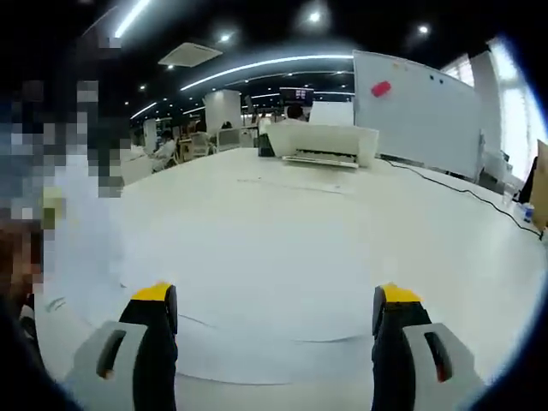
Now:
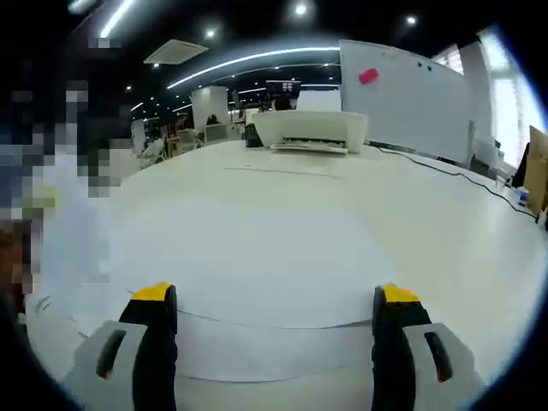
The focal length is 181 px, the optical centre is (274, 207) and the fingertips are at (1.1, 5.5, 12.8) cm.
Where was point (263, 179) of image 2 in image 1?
[274, 194]
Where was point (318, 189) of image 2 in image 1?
[327, 208]
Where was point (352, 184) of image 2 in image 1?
[360, 203]
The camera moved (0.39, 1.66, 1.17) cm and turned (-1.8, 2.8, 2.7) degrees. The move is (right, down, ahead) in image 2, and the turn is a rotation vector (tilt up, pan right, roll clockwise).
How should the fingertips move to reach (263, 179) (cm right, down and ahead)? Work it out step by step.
Same point in image 1: (274, 194)
Lens distortion: small
Corrected for the turn = (274, 194) rotated by (1.8, -2.8, -2.7) degrees = (264, 188)
Shift in y = 188 - 179 = 9 px, too small to triangulate
Depth ≈ 35.1 cm
Right of the camera ≈ -2.3 cm
Down from the camera ≈ -5.6 cm
Offset = (right, down, depth) - fingertips = (-2.3, -5.6, 35.1) - (1.1, 5.5, 12.8) = (-3.4, -11.1, 22.3) cm
Between the fingers? no
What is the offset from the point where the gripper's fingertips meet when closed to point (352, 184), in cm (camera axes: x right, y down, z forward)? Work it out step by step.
Same point in image 1: (360, 203)
Lens distortion: small
Corrected for the turn = (360, 203) rotated by (1.8, -2.8, -2.7) degrees = (349, 194)
Shift in y = 194 - 184 = 10 px
Pixels from centre = 194 - 207 = -13 px
Depth = (focal length * move down - pixels from centre * move ahead) / shift = (181 * 1.66 - (-13) * 1.17) / 10 = (300.46 - (-15.21)) / 10 = 315.67 / 10 = 31.6 cm
Right of the camera ≈ 14.5 cm
Down from the camera ≈ -4.4 cm
Offset = (right, down, depth) - fingertips = (14.5, -4.4, 31.6) - (1.1, 5.5, 12.8) = (13.4, -9.9, 18.8) cm
Between the fingers? no
